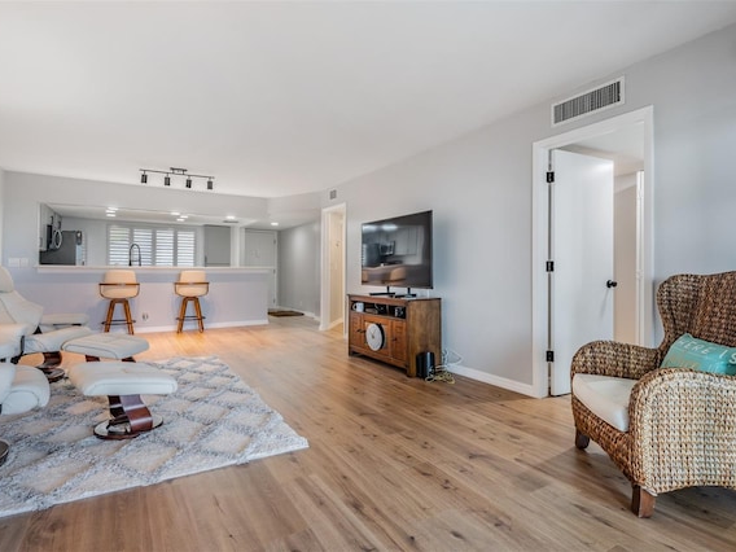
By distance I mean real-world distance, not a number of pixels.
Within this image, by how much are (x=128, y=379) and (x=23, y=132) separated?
3.30m

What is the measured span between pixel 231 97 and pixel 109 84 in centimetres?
82

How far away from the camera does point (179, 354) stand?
191 inches

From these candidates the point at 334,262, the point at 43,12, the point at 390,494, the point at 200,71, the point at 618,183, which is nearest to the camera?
the point at 390,494

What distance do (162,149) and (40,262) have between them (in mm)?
3329

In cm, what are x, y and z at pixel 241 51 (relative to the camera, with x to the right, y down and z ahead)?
(-76, -135, 246)

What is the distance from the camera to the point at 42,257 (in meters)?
6.25

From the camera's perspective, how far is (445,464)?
2087 mm

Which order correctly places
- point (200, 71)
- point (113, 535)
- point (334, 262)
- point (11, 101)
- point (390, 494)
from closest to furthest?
point (113, 535)
point (390, 494)
point (200, 71)
point (11, 101)
point (334, 262)

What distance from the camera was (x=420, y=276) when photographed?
4027 millimetres

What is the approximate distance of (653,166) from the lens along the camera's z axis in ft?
8.03

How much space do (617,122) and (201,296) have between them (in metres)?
6.15

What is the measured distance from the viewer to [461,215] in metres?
3.93

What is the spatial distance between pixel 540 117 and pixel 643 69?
76 cm

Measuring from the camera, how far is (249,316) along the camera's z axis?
7.41m

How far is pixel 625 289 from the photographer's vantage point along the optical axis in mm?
4624

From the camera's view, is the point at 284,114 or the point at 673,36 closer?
the point at 673,36

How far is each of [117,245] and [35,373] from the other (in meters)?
7.60

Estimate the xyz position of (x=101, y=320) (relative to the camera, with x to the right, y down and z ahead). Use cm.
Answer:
(-396, 67, 614)

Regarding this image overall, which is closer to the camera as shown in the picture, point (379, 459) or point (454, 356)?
point (379, 459)

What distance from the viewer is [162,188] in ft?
21.8

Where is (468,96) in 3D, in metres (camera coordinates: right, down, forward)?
(0.76, -1.35, 3.07)
